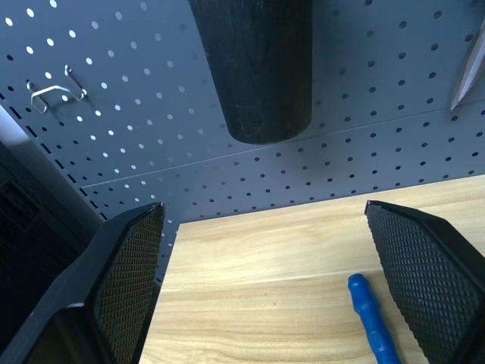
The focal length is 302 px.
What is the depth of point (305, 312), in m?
0.276
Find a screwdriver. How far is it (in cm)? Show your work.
Position in the image: (371, 319)
Endpoints: (363, 324), (382, 316)
Size in pixels = sqrt((382 - 363)**2 + (324 - 316)**2) = 21 px
Physical size ~ 1.7 cm
Depth = focal length * physical size / size in pixels = 302 * 1.7 / 21 = 24.4 cm
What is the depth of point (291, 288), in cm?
29.8
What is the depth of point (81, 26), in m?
0.259
